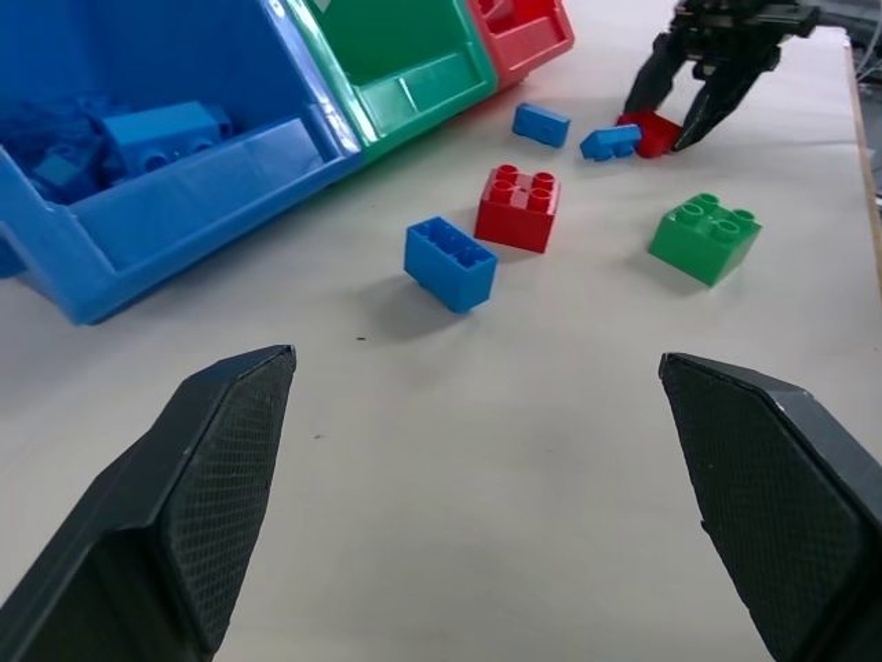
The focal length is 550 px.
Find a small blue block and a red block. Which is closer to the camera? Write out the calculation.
Small blue block: pixel (445, 261), depth ≈ 18.2 cm
Red block: pixel (518, 203), depth ≈ 21.9 cm
Depths: 18.2 < 21.9
Closer: small blue block
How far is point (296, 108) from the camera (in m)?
0.198
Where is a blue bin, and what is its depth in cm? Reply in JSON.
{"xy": [93, 254], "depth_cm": 13.6}
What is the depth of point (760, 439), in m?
0.073
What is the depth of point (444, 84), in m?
0.258
